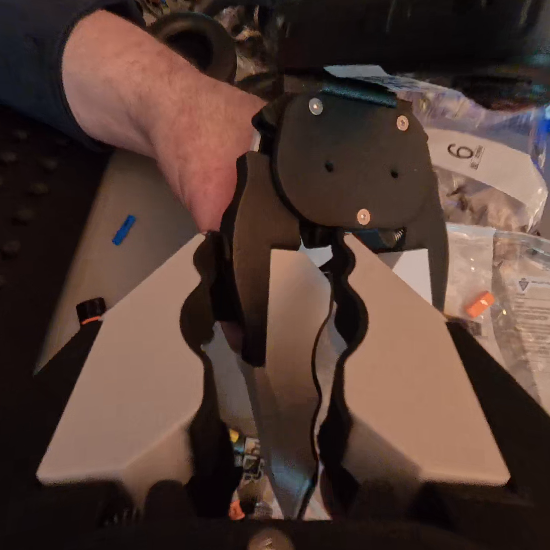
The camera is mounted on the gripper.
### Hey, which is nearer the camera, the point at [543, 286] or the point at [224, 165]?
the point at [224, 165]

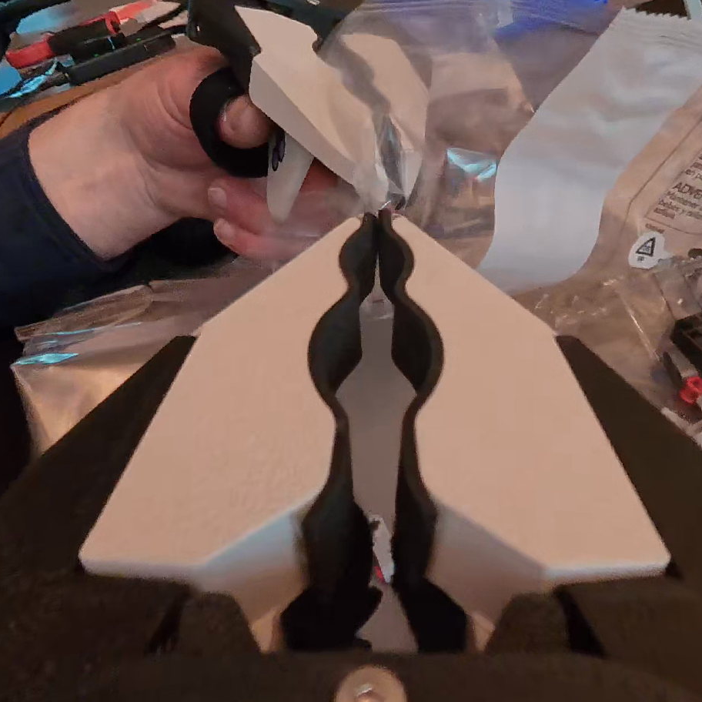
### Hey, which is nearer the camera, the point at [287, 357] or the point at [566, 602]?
the point at [566, 602]

